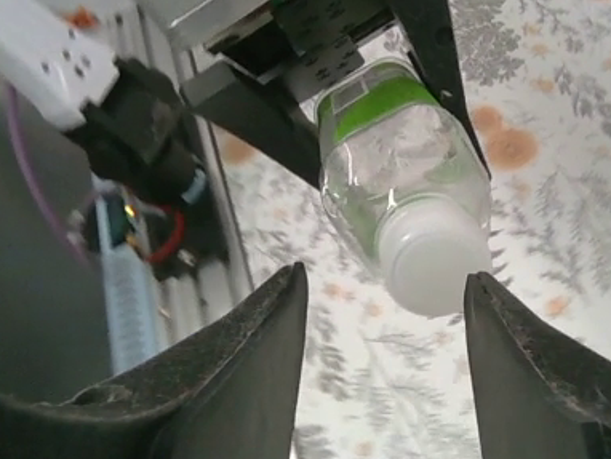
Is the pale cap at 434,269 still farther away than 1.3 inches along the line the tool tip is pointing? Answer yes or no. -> No.
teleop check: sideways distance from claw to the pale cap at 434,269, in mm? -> Should be 14 millimeters to the right.
